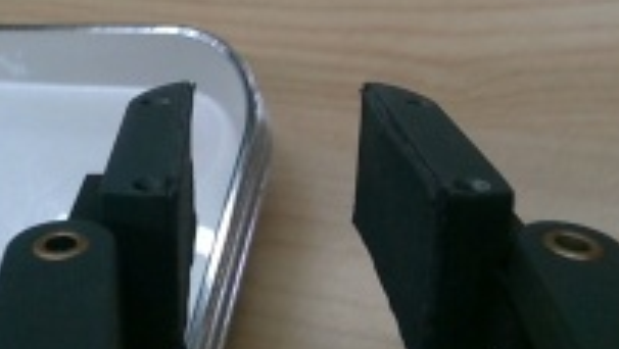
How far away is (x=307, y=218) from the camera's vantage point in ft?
0.546

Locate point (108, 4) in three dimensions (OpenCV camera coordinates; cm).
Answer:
(-7.0, -5.9, 22.0)

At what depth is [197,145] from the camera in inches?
6.89

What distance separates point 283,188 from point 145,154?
0.092 m

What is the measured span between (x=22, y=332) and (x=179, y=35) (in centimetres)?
11.8

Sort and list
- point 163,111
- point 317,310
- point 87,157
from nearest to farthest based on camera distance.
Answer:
1. point 163,111
2. point 317,310
3. point 87,157

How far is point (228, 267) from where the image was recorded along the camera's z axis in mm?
132

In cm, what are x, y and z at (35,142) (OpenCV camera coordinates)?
(-8.0, -0.9, 18.7)

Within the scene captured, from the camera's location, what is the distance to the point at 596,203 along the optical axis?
0.155 m

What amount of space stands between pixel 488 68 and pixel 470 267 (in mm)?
108

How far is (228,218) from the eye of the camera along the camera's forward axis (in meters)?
0.129

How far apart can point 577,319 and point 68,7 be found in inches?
8.10

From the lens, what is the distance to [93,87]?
7.51 inches

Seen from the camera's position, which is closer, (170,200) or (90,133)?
(170,200)

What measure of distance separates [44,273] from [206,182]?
10.7cm

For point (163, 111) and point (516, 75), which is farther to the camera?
point (516, 75)

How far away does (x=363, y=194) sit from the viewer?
0.107 m

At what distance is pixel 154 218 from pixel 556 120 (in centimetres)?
12.1

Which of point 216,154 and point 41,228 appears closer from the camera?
point 41,228

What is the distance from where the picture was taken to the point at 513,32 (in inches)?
7.14

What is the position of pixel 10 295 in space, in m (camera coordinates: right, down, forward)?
(-0.028, 0.011, 0.060)

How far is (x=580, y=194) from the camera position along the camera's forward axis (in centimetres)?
15.7

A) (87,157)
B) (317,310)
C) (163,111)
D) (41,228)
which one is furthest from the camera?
(87,157)
